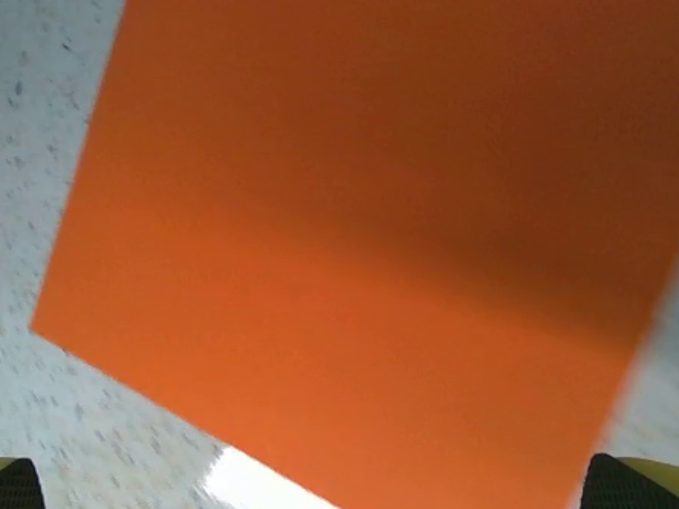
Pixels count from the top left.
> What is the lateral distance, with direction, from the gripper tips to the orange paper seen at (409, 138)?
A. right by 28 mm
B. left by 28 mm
A.
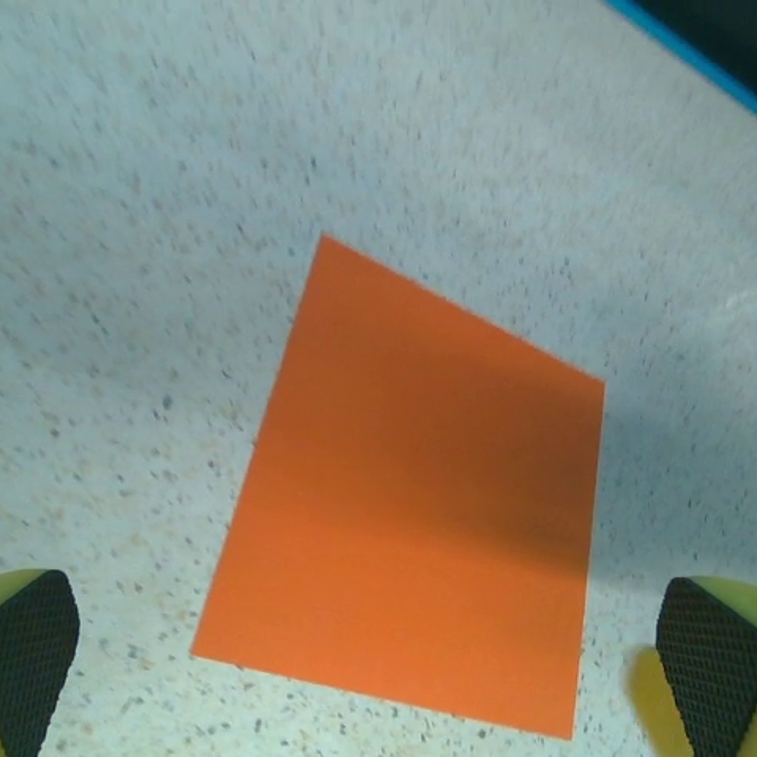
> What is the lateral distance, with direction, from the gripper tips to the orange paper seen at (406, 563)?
right by 17 mm
